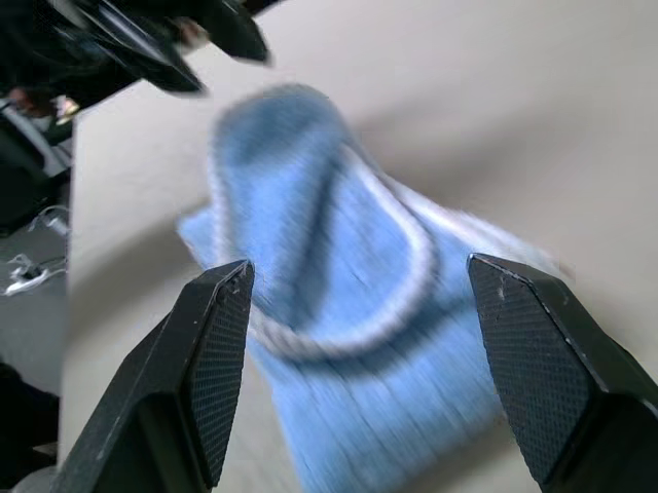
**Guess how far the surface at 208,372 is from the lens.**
68 mm

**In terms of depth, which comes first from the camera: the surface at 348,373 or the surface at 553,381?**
the surface at 553,381

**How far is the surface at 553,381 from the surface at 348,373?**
88 mm

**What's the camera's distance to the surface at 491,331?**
90 mm

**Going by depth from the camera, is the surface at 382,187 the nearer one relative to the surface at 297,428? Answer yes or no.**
no

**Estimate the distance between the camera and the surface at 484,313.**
94 mm

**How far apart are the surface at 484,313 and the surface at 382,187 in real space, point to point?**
108 mm

